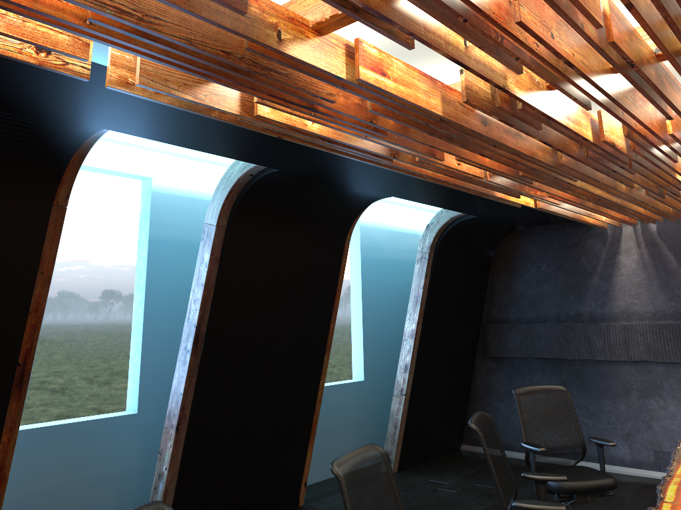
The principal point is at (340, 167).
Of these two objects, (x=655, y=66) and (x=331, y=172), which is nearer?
(x=655, y=66)

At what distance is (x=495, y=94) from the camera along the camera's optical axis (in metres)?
3.06

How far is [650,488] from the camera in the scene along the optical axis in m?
6.36

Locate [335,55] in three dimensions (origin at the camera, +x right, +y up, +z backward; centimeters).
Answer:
(-2, 51, -262)

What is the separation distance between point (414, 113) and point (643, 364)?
5.69m

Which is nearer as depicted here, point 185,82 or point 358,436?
point 185,82

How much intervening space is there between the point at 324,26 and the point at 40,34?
3.69 ft

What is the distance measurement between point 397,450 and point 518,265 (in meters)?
2.99

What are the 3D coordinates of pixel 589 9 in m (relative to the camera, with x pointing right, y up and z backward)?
(0.89, 0.56, -2.08)

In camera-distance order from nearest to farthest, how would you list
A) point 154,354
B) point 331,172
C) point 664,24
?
1. point 664,24
2. point 331,172
3. point 154,354

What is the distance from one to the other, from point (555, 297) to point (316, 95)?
6.25 m

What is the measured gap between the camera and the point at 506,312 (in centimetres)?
828

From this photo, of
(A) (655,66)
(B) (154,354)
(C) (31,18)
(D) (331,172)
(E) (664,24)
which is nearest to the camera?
(C) (31,18)

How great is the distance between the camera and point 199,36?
2.32 meters

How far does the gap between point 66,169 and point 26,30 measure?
1.92m

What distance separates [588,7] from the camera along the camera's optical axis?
2072 mm

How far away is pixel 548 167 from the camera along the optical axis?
4342 millimetres

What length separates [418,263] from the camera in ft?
24.4

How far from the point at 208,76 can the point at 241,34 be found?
44cm

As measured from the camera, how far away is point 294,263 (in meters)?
5.63

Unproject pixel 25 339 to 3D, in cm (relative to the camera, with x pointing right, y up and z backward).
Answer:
(-210, -115, -390)

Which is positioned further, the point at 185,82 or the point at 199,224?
the point at 199,224

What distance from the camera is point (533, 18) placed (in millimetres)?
2246
